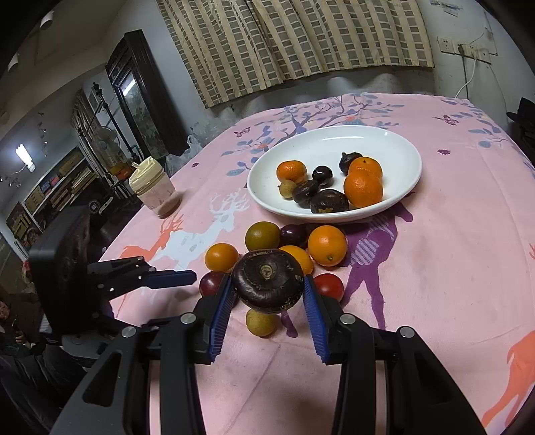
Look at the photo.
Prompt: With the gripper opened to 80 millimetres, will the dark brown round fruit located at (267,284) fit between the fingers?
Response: Yep

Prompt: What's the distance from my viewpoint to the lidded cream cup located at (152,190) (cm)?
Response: The camera is separated from the lidded cream cup located at (152,190) by 36.4 centimetres.

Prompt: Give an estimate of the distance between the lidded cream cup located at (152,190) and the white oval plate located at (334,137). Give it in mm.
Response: Going straight from the lidded cream cup located at (152,190) to the white oval plate located at (334,137) covers 371 millimetres.

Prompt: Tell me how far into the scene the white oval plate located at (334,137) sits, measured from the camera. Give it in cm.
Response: Seen from the camera, the white oval plate located at (334,137) lies at a depth of 34.7 centimetres.

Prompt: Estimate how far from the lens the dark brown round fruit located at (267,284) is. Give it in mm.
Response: The z-distance from the camera to the dark brown round fruit located at (267,284) is 110 millimetres.

